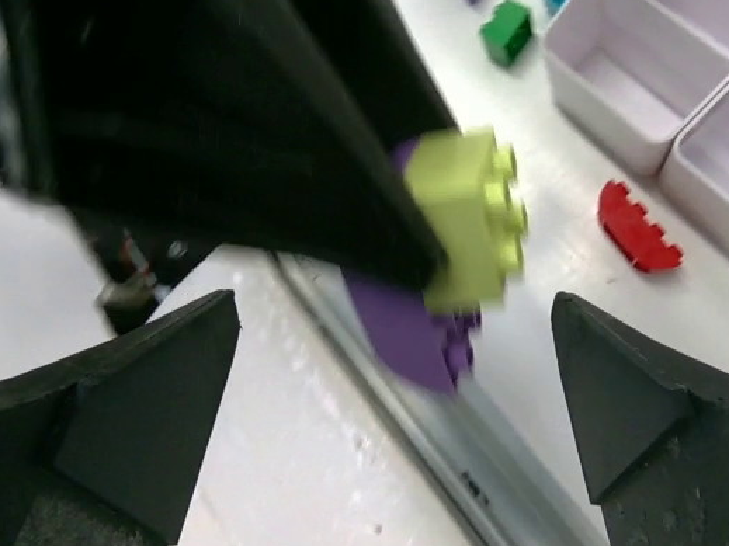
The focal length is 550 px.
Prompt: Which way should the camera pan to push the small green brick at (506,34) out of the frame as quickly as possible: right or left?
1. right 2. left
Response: 2.

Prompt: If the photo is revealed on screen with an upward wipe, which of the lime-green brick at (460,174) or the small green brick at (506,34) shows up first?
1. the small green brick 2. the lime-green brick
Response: 2.

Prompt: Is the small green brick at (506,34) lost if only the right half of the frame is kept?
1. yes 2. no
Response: 2.

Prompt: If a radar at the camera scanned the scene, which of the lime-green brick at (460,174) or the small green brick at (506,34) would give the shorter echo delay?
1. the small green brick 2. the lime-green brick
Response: 2.

